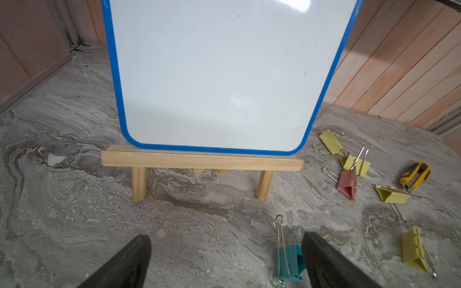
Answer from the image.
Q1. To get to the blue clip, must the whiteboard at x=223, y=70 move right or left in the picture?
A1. Right

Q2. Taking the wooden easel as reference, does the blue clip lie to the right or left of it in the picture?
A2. Right

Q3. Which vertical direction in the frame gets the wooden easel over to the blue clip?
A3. Down

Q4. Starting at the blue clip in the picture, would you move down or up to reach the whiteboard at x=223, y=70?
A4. Up

